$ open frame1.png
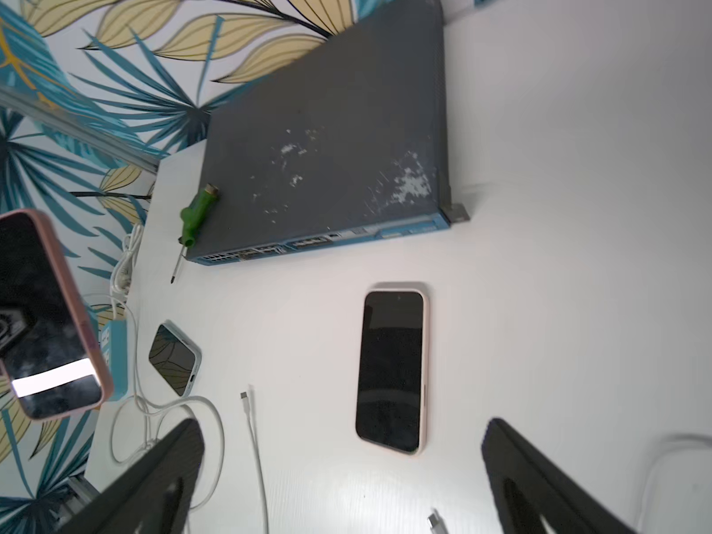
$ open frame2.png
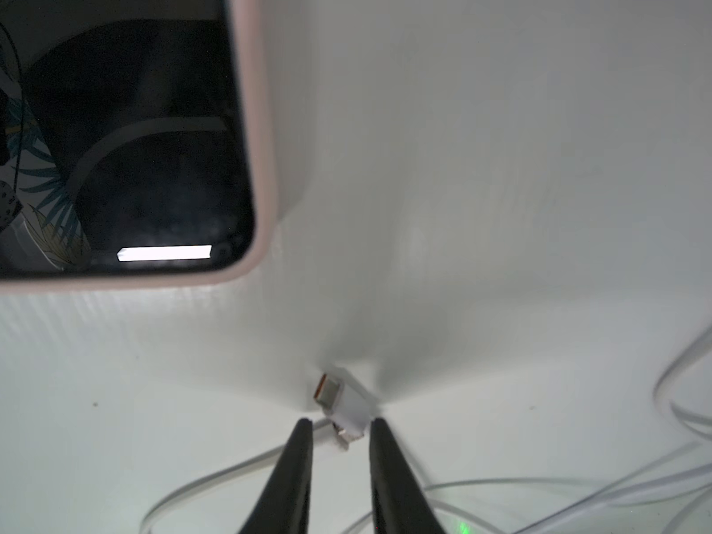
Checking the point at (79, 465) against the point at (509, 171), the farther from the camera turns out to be the point at (79, 465).
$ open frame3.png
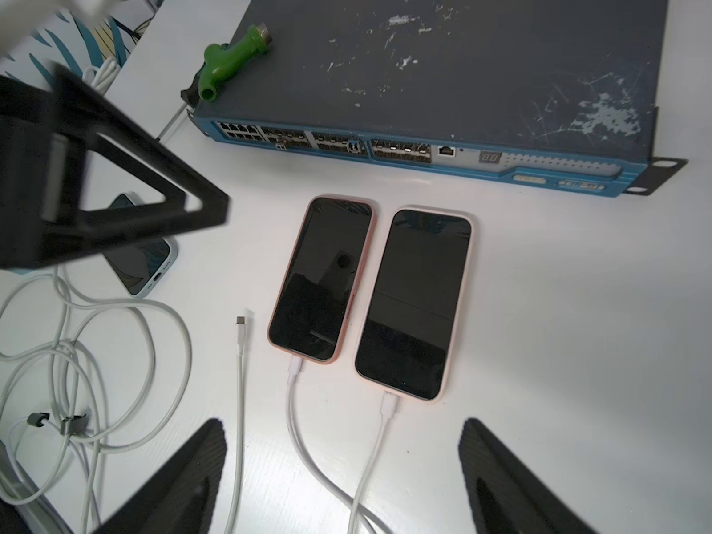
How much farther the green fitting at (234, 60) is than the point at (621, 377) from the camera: 4.8 inches.
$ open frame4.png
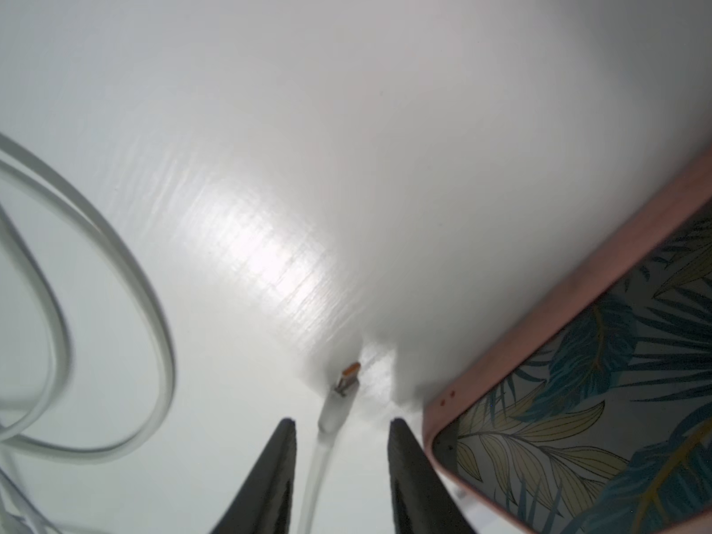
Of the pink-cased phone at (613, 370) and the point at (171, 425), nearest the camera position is the pink-cased phone at (613, 370).
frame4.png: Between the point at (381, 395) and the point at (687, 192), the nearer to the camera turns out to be the point at (687, 192).
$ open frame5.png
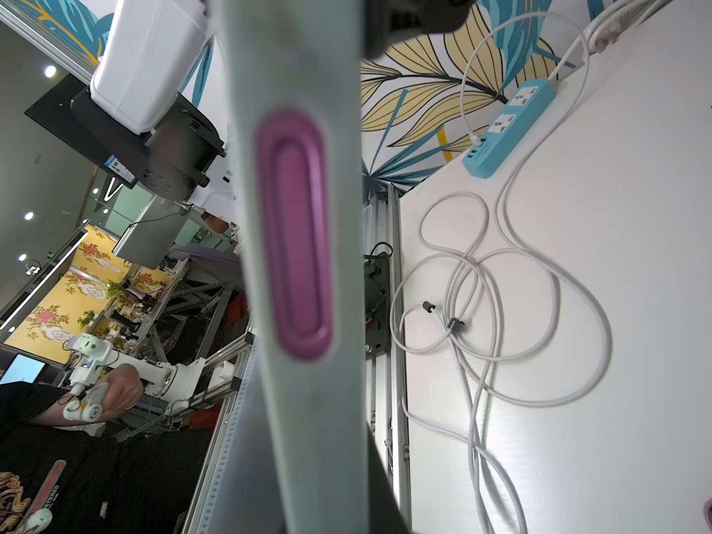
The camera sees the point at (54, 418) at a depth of 32.3 inches.
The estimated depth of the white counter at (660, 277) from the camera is 11.2 inches.
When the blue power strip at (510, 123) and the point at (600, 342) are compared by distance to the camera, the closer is the point at (600, 342).
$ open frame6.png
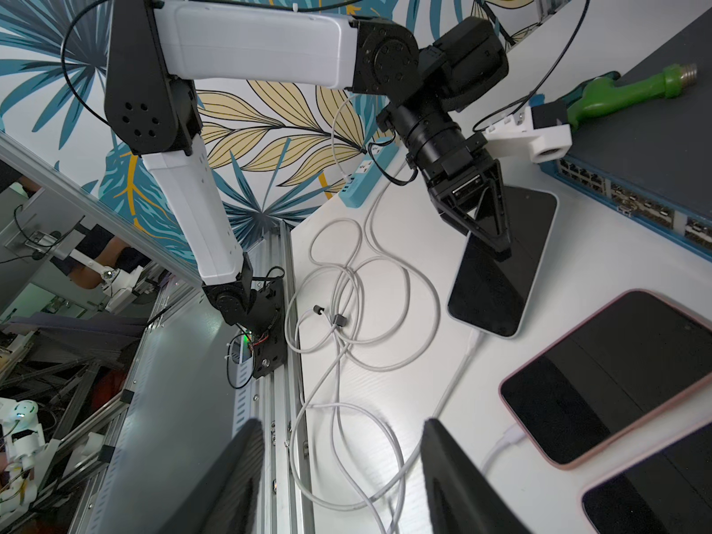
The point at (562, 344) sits 11.1 inches from the camera.
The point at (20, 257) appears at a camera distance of 27.8 inches.
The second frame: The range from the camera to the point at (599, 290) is 3.5 inches.
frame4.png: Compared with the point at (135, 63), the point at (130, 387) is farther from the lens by 1.7 inches.
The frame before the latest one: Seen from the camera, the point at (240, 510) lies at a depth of 21.0 inches.
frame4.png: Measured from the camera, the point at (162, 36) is 2.9 inches away.
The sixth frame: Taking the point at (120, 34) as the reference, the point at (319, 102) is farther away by 15.5 inches.
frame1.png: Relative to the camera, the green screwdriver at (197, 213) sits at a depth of 19.1 inches.
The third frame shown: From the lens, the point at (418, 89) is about 11.0 inches away.
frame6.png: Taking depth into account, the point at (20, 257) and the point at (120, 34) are 31.4 inches apart.
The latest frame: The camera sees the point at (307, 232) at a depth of 26.6 inches.
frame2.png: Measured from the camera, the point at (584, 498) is 6.6 inches away.
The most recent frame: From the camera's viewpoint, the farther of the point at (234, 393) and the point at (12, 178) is the point at (12, 178).
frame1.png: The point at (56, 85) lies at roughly 21.9 inches from the camera.
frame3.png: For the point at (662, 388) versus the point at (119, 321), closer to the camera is the point at (662, 388).
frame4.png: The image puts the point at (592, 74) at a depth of 2.6 inches.
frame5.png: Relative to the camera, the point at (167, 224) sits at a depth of 34.7 inches.
